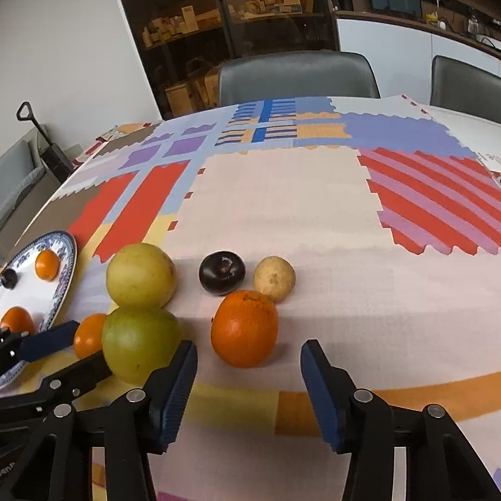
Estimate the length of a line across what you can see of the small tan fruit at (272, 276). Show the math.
Actual size: about 2.4 cm
Opposite edges: (257, 266), (291, 289)
Size in pixels = sqrt((291 - 257)^2 + (289 - 266)^2) = 41 px
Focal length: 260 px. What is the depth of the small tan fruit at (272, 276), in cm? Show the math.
Depth = focal length * actual size / size in pixels = 260 * 2.4 / 41 = 15.2 cm
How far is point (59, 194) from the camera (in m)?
0.40
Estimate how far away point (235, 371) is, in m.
0.14
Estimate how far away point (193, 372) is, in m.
0.11
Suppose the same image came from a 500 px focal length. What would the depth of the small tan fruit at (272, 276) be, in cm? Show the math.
Depth = focal length * actual size / size in pixels = 500 * 2.4 / 41 = 29.3 cm
